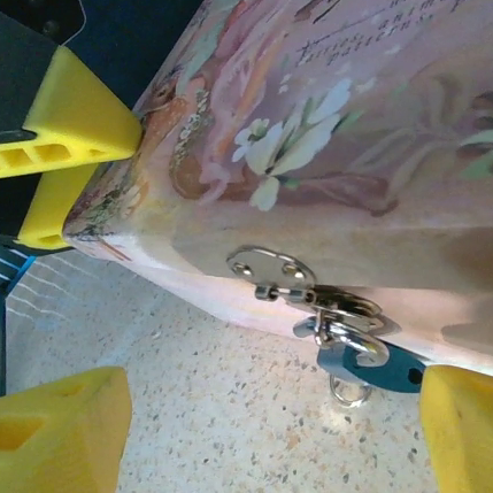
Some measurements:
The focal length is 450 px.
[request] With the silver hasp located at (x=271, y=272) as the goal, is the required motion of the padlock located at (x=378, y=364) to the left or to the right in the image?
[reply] left
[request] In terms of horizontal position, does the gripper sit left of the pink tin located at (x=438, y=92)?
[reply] yep
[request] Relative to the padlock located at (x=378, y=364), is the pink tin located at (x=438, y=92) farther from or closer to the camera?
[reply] closer
